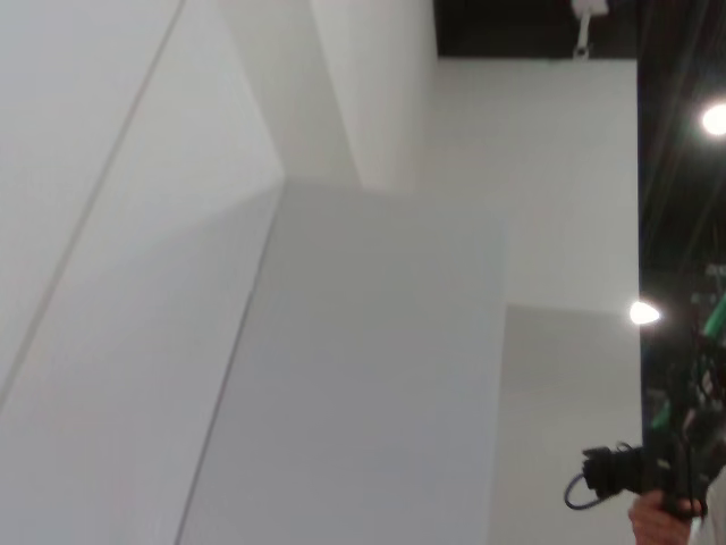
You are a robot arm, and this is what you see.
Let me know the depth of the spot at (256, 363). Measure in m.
0.997
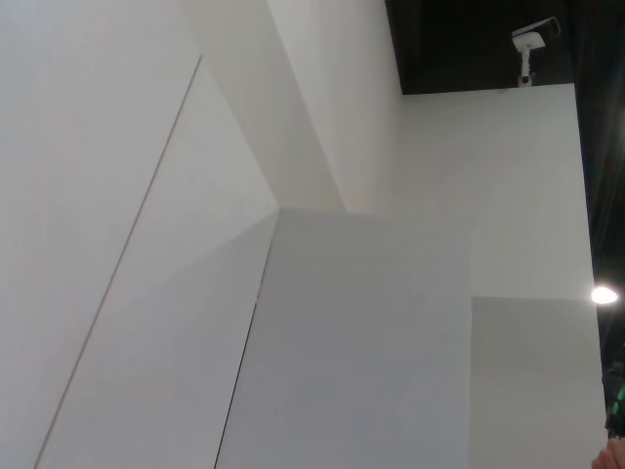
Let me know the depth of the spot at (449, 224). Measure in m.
1.146
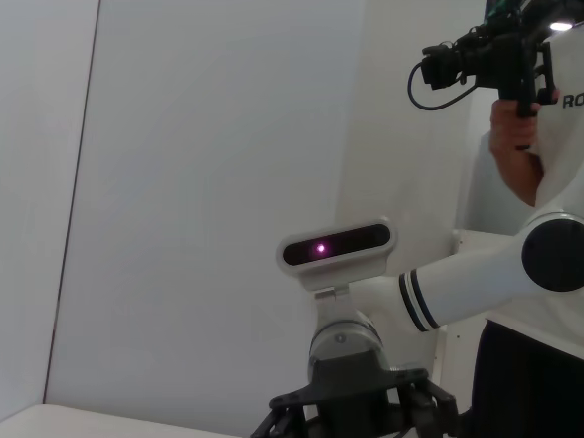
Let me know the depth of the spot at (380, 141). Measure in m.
1.795
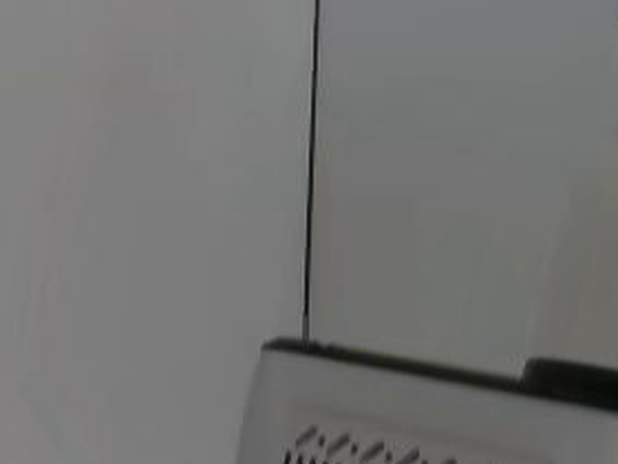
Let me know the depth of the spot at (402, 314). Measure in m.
0.826
